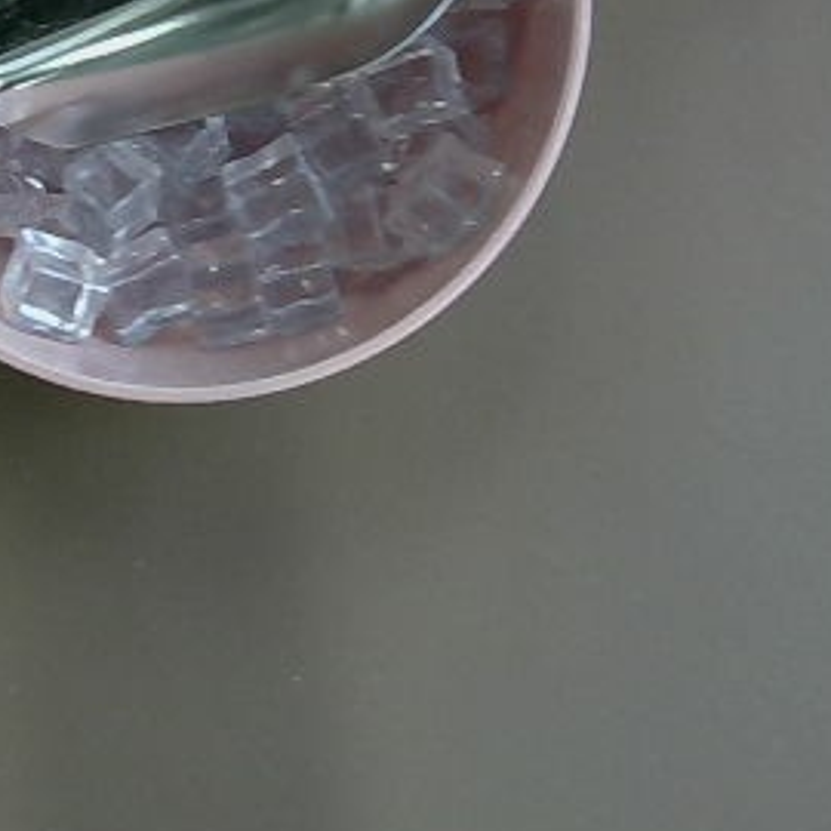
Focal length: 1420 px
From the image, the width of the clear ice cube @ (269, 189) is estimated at 0.02 meters.
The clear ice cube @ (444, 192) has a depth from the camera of 0.37 meters.
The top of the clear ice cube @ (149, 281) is 0.06 meters above the table.
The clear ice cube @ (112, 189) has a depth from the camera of 0.38 meters.
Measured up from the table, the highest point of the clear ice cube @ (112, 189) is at 0.06 meters.
